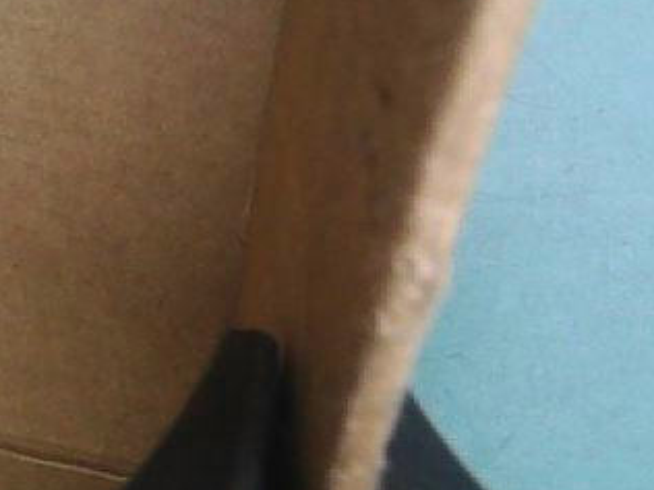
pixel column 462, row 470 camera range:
9.2 centimetres
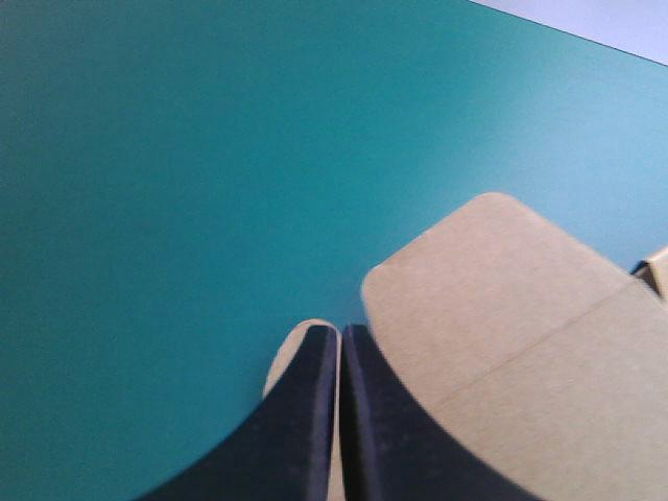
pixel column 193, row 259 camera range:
45.9 centimetres
